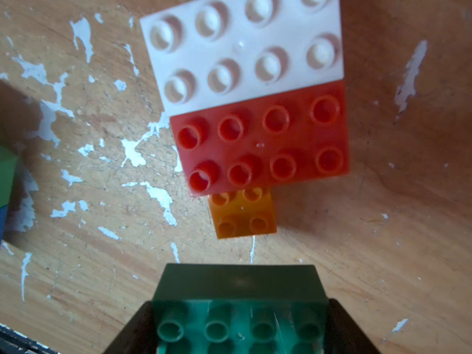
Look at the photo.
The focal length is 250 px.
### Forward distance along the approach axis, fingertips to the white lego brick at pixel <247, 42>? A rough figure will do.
Approx. 3 cm.

